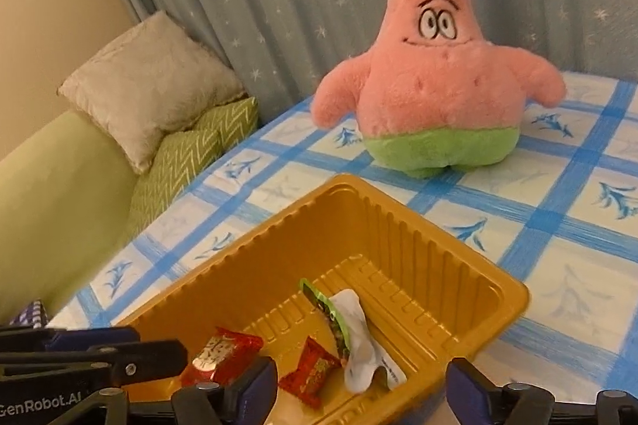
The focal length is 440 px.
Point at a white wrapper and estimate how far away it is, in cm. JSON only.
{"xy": [362, 349], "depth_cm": 29.3}
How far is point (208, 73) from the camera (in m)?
1.163
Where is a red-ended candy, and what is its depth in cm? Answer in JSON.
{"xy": [221, 355], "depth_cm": 32.0}
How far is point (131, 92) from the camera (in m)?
1.049
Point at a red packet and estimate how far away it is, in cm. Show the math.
Position in the image: (311, 370)
Edges: (297, 397), (327, 351)
Size in the image = sqrt((327 - 297)^2 + (397 - 351)^2) = 55 px
True size: about 3.9 cm
Depth = focal length * true size / size in the image = 440 * 3.9 / 55 = 31.2 cm
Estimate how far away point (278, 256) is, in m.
0.370
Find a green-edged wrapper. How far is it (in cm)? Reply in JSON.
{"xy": [333, 320], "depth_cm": 30.9}
